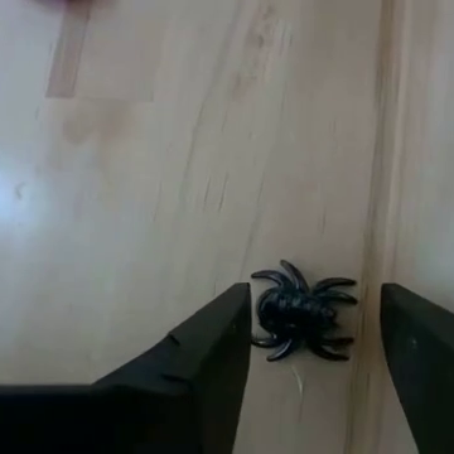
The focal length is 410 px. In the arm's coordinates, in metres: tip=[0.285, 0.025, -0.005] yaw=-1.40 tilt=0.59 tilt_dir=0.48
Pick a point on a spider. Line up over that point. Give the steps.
Spider: pixel (296, 314)
Spot straight below the gripper: (318, 301)
Gap right in the picture ~ -0.006 m
Gap up in the picture ~ -0.003 m
Picture right, in the arm's axes = (cos(yaw), sin(yaw)) = (cos(-1.40), sin(-1.40)) = (0.170, -0.985)
Picture up, in the arm's axes = (-sin(yaw), cos(yaw)) = (0.985, 0.170)
Move = gap right * picture right + gap up * picture up = -0.006 * (0.170, -0.985) + (-0.003) * (0.985, 0.170) = (-0.004, 0.005) m
Target = tip + move = (0.285, 0.025) + (-0.004, 0.005) = (0.281, 0.030) m
Distance to move = sqrt((-0.004)**2 + 0.005**2) = 0.006 m
Lined up to begin with (within 0.02 m)? 0.006 < 0.02, so yes
